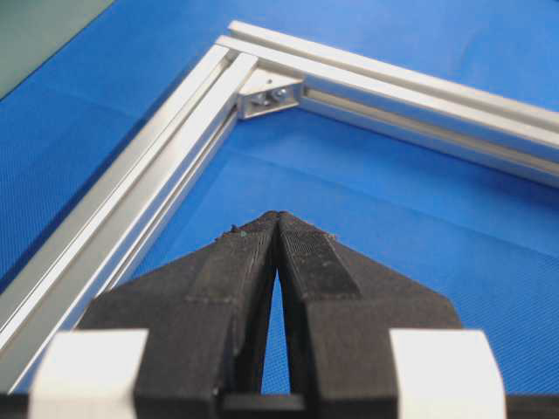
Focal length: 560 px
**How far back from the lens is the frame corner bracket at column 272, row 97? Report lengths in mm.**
322

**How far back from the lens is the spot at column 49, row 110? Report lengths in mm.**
325

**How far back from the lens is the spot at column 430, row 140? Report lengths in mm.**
312

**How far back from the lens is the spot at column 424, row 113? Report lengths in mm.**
305

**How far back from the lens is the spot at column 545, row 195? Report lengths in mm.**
300

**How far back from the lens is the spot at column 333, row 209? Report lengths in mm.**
287

